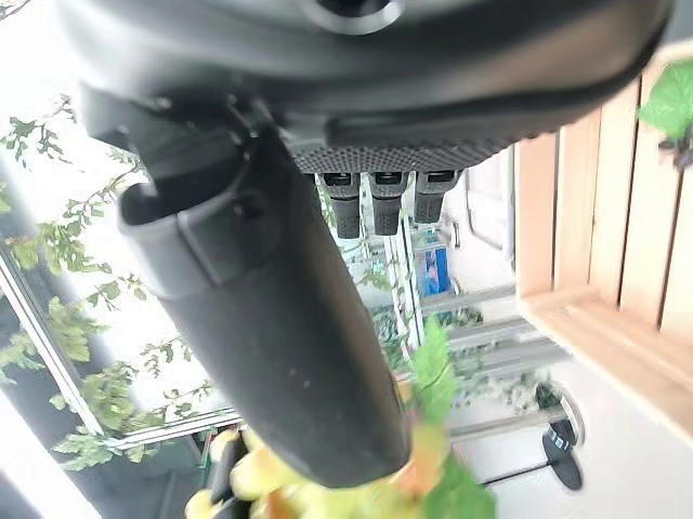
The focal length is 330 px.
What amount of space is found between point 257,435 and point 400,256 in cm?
84.3

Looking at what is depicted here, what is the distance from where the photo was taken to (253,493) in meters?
0.175

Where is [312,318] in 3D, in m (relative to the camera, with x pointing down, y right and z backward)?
(0.009, -0.006, -0.060)

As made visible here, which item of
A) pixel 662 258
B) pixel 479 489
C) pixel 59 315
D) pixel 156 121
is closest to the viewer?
pixel 156 121

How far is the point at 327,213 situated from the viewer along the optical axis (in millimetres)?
183

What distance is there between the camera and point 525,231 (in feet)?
1.617

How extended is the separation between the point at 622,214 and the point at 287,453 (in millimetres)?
538

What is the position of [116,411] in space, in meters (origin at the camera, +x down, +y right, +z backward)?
(0.489, -0.781, -1.107)

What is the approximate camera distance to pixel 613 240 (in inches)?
17.93

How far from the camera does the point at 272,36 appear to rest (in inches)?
1.60

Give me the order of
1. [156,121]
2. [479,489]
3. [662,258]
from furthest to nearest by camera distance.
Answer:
[662,258] > [479,489] > [156,121]

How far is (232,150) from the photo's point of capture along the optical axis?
51 millimetres

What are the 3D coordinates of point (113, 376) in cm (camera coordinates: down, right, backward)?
(35.7, -76.4, -106.8)

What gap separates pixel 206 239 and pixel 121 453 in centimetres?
149.9

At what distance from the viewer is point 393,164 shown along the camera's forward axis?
93 mm

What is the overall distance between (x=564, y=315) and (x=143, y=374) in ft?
3.919

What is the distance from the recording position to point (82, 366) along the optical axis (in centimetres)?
104.9

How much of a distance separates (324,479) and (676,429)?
400mm

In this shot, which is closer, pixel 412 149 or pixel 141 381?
pixel 412 149

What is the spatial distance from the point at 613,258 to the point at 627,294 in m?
0.053

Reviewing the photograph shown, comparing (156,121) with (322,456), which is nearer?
(156,121)

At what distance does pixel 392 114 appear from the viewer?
0.169 feet

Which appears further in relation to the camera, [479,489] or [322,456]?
[479,489]
